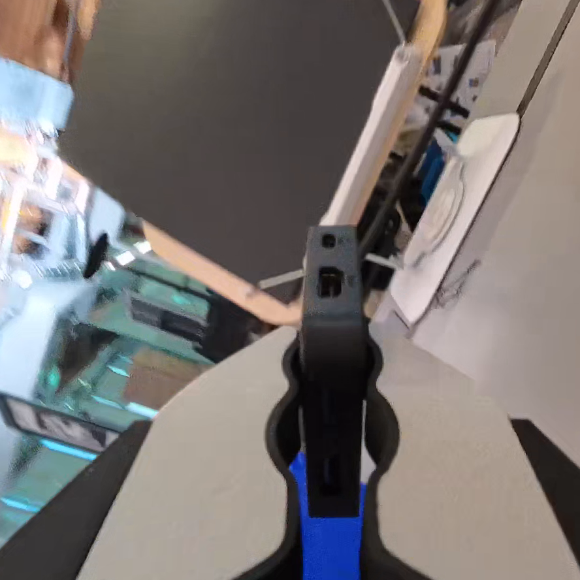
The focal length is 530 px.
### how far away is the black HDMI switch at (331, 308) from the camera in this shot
about 112 millimetres

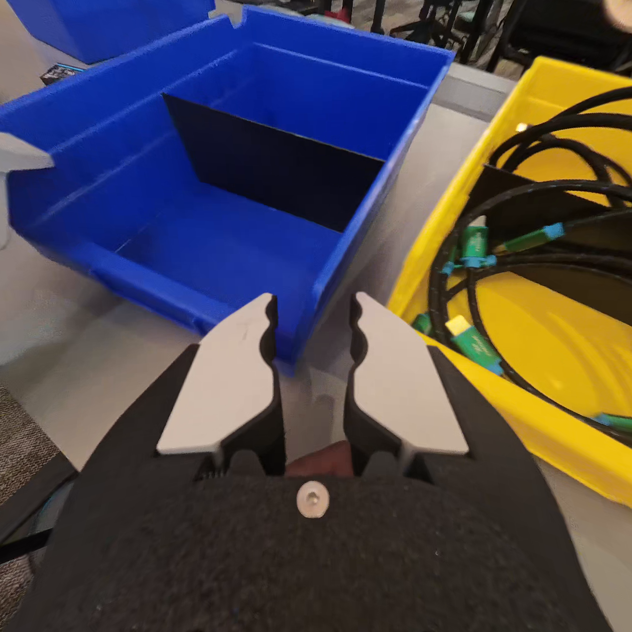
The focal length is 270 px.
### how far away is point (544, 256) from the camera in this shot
about 201 millimetres

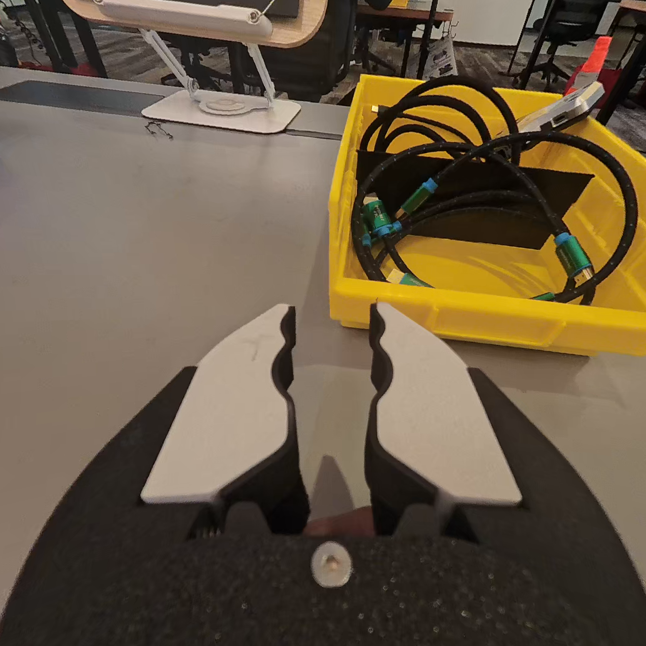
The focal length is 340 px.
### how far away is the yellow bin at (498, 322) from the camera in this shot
about 202 millimetres

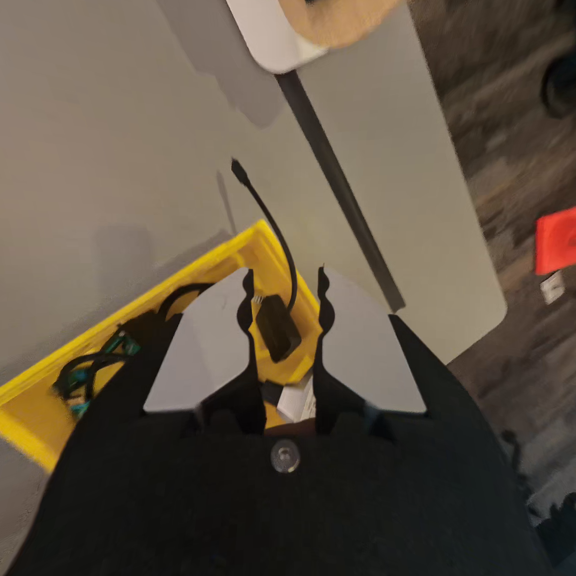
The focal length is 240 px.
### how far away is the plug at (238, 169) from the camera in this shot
about 267 millimetres

